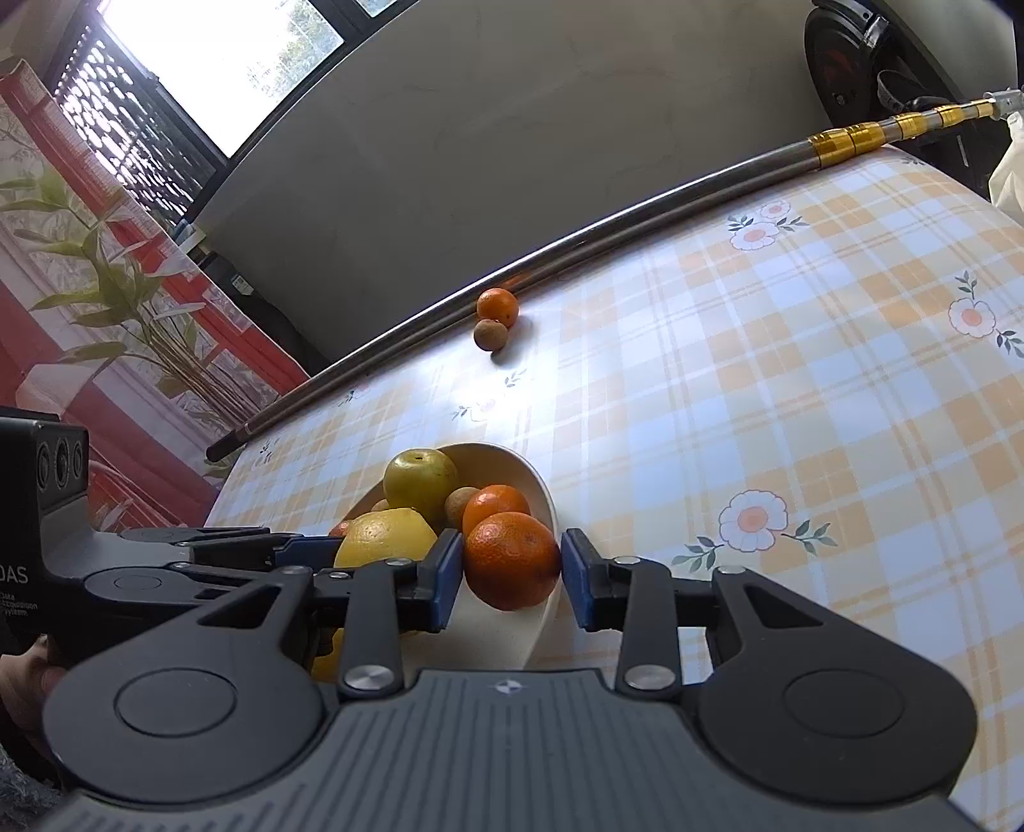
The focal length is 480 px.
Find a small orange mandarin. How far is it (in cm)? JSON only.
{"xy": [511, 560], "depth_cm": 12.4}
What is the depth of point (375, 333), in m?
1.759
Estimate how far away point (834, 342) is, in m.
0.207
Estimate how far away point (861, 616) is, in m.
0.126
